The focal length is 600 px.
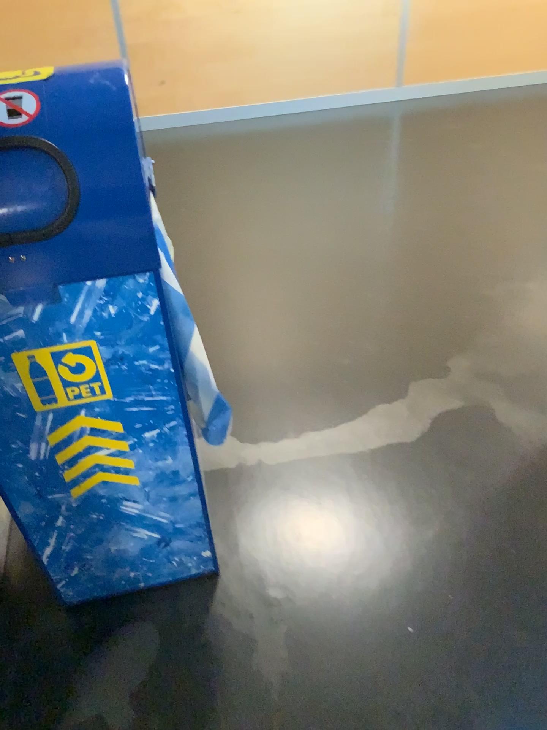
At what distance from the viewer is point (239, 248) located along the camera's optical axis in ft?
8.41

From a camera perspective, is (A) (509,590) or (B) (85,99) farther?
(A) (509,590)

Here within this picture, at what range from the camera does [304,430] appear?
1.77 m

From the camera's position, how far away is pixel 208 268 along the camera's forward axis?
2453mm

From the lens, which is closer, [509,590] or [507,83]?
[509,590]

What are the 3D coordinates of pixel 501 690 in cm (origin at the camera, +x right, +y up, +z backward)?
(46, -67, -122)

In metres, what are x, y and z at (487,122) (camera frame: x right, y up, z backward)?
(1.24, 1.36, -3.50)

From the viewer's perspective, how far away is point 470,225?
2.62 m

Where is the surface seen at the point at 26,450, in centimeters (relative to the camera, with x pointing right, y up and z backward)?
(-43, -16, -107)

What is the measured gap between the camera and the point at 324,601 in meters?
1.37

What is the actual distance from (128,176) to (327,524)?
103cm

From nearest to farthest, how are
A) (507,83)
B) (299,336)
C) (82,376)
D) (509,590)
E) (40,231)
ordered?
(40,231) → (82,376) → (509,590) → (299,336) → (507,83)

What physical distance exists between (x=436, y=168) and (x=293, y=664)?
2548 millimetres

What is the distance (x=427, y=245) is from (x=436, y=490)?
1251 millimetres

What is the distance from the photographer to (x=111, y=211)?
0.82 m

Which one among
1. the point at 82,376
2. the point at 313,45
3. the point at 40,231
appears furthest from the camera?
the point at 313,45

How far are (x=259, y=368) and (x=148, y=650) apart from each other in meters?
0.94

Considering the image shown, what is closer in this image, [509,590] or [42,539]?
[42,539]

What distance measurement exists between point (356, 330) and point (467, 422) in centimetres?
53

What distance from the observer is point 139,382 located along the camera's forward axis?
1.01 m

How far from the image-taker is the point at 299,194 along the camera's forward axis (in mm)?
2928

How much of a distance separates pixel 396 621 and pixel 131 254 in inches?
38.9

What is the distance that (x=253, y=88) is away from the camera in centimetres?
360
